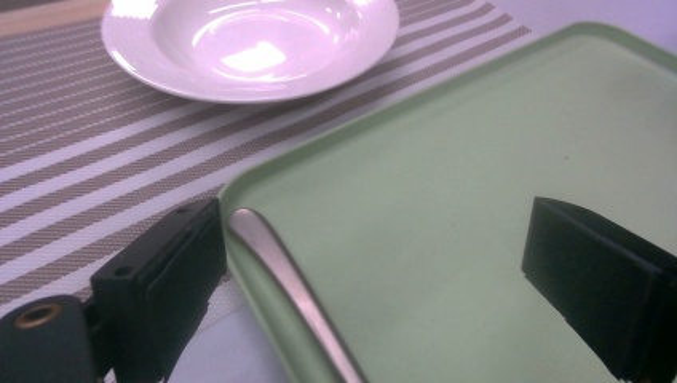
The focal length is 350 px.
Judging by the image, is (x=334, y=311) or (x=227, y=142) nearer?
(x=334, y=311)

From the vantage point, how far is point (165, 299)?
64mm

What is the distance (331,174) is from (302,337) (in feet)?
0.305

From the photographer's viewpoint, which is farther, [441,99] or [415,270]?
[441,99]

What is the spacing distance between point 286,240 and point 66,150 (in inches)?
5.94

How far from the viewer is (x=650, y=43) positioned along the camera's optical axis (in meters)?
0.294

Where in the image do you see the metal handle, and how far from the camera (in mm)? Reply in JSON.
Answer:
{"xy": [294, 294], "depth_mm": 165}

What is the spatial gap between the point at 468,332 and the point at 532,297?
0.132ft

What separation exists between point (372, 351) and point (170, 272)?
115 millimetres

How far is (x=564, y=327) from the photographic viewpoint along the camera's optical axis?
0.165m

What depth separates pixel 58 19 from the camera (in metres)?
0.301

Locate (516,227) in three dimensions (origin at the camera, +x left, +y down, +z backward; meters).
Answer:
(-0.101, 0.020, -0.195)

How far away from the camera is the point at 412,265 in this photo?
0.586 ft

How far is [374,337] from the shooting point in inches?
6.20

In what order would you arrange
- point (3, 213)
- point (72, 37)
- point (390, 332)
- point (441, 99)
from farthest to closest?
point (72, 37), point (441, 99), point (3, 213), point (390, 332)

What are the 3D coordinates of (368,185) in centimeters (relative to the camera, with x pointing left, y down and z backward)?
(-1.7, -0.3, -20.5)

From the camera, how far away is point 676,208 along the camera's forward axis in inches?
8.33

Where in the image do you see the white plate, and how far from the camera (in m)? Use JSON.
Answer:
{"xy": [248, 48], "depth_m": 0.274}

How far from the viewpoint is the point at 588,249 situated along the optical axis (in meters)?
0.073
